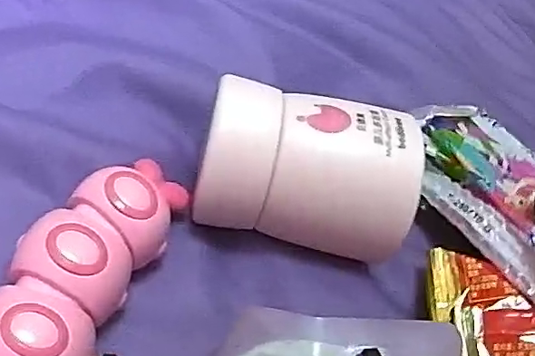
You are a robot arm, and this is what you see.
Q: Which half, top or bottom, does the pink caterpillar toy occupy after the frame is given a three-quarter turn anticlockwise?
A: Top
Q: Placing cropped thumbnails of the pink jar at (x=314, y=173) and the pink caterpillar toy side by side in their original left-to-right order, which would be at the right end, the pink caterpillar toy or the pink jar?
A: The pink jar
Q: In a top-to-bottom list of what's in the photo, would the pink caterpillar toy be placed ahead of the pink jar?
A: No
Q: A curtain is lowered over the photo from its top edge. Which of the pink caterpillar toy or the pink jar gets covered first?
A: The pink jar
